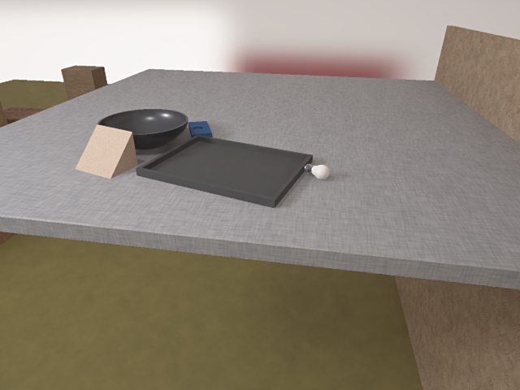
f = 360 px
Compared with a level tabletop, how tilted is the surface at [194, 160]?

0°.

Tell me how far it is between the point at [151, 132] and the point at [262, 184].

34 cm.

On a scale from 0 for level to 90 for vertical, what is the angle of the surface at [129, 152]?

90°.

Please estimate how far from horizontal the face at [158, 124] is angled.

39°.

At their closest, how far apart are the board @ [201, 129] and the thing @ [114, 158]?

16 cm.

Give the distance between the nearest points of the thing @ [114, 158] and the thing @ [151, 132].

1 cm.

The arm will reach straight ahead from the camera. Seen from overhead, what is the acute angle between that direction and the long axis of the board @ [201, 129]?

15°.

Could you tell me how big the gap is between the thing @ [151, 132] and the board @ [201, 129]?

2 cm.

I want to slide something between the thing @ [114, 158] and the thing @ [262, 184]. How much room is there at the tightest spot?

3 cm.

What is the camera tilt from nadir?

61°.

